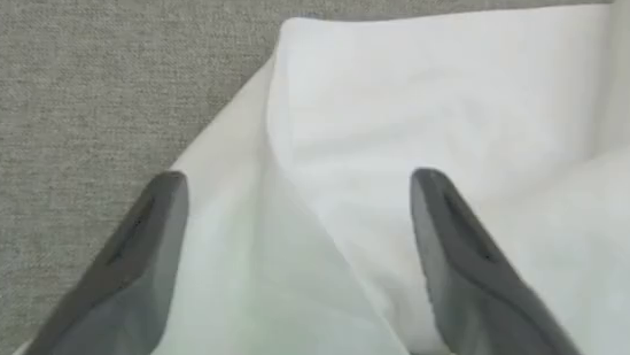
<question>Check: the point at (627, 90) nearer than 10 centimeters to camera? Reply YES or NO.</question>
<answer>NO</answer>
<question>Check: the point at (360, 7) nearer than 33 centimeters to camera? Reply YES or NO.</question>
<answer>YES</answer>
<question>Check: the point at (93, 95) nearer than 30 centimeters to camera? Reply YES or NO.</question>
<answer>YES</answer>
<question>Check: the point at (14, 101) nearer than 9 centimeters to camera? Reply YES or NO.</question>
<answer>NO</answer>
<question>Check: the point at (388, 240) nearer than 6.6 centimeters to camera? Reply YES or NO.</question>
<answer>NO</answer>
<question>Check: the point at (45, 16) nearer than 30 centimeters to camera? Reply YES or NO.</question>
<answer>YES</answer>
